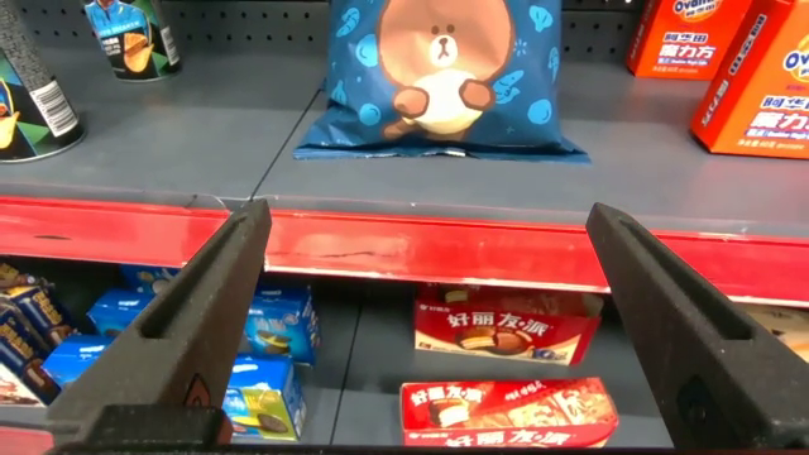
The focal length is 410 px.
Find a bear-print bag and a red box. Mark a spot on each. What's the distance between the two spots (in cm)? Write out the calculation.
Bear-print bag: at (443, 76), depth ~ 27.1 cm
Red box: at (554, 412), depth ~ 47.5 cm
Gap across the image ~ 34.9 cm
Depth gap = 47.5 - 27.1 = 20.4 cm
Total distance = sqrt(gap across the image**2 + depth gap**2) = sqrt(34.9**2 + 20.4**2) = 40.4 cm
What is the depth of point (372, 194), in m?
0.273
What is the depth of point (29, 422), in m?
0.555
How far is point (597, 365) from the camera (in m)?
0.633
